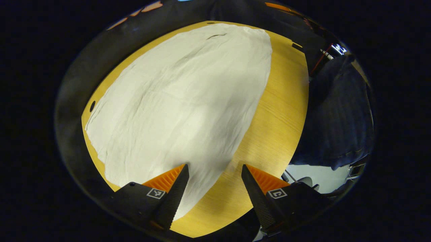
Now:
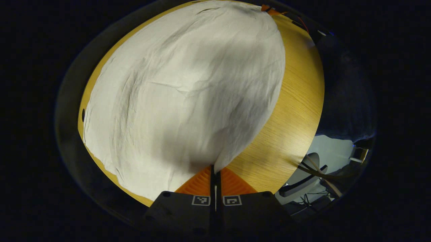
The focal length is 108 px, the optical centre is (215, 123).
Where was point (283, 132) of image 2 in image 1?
[262, 143]
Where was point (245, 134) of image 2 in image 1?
[227, 142]
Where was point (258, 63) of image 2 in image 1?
[244, 88]
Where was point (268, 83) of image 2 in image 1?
[250, 103]
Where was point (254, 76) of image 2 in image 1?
[240, 97]
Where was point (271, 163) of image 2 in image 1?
hidden
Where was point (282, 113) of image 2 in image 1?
[261, 127]
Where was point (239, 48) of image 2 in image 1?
[232, 76]
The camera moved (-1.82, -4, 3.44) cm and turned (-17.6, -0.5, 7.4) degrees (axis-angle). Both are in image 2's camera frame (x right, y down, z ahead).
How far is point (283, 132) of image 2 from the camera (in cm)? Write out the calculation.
Match in image 1: (262, 143)
Lens distortion: too large to triangulate
Estimated depth ≈ 13.9 cm
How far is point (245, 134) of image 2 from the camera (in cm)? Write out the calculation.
Match in image 1: (227, 142)
Lens distortion: small
Without the rotation = (227, 142) rotated by (17.6, 0.5, -7.4) degrees = (228, 107)
Disparity in y = 107 - 134 = -27 px
Pixels from centre = 107 - 123 = -16 px
Depth = (focal length * move down - pixels from centre * move ahead) / disparity = (108 * (-4) - (-16) * 3.44) / (-27) = (-432 - (-55.04)) / (-27) = -376.96 / (-27) = 14.0 cm
